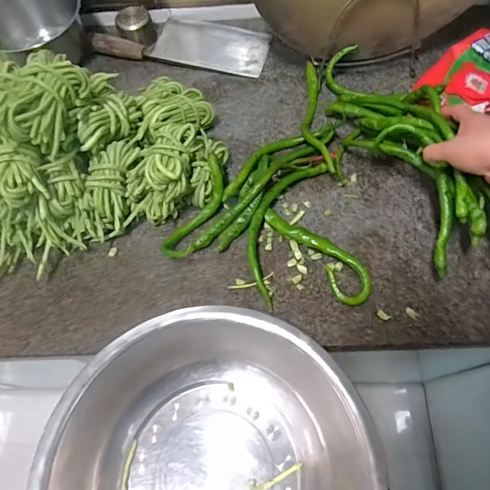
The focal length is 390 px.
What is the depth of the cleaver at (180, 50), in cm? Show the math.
Endpoints: (92, 35), (265, 62)
Actual span ≈ 30.7 cm
Apparent span = √((265 - 92)² + (62 - 35)²) = 175 px
Distance from the camera = focal length × actual span / apparent span = 390 × 30.7 / 175 = 68.4 cm
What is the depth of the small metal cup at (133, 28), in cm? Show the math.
Endpoints: (115, 26), (154, 26)
Actual span ≈ 6.7 cm
Apparent span = 154 - 115 = 39 px
Distance from the camera = focal length × actual span / apparent span = 390 × 6.7 / 39 = 67.0 cm
